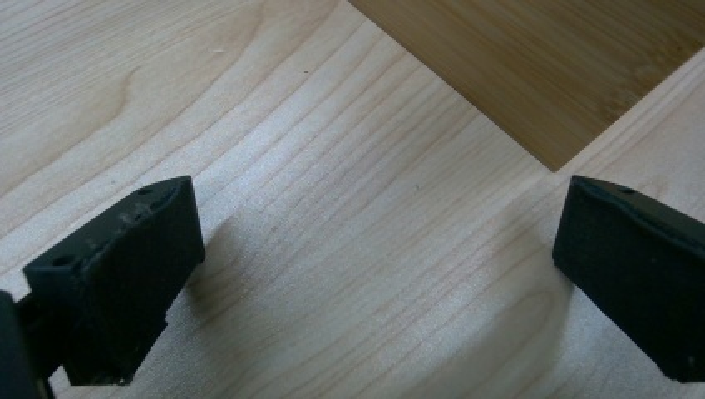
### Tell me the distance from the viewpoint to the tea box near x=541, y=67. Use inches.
I'd say 3.4 in.

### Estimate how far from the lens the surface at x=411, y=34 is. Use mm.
Roughly 114 mm from the viewpoint.

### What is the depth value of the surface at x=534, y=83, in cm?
Depth: 9.0 cm.

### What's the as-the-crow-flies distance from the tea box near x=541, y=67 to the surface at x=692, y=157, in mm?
It comes to 63 mm.

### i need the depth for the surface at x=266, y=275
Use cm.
Approximately 9.3 cm.

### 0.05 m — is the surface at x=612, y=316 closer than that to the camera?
No

